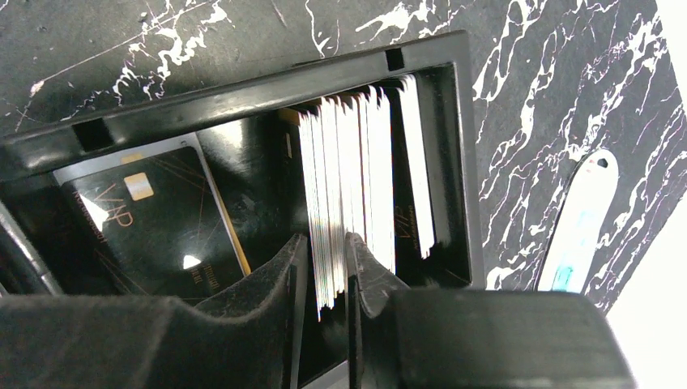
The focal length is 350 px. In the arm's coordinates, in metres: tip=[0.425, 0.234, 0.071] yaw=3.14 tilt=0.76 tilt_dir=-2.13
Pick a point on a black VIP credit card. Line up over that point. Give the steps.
Black VIP credit card: pixel (144, 202)
Spot straight below the gripper: (321, 236)
Error right in the image ≈ -0.068 m
Error up in the image ≈ 0.013 m
Image right, in the arm's axes = (cos(yaw), sin(yaw)) = (cos(3.14), sin(3.14)) = (-1.000, 0.002)
Image up, in the arm's axes = (-sin(yaw), cos(yaw)) = (-0.002, -1.000)
Move = error right × image right + error up × image up = -0.068 × (-1.000, 0.002) + 0.013 × (-0.002, -1.000) = (0.068, -0.013) m
Target = tip + move = (0.425, 0.234) + (0.068, -0.013) = (0.493, 0.221) m
Length of the move = √(0.068² + (-0.013)²) = 0.069 m
Lined up already (within 0.02 m)? 0.069 ≥ 0.02, so no
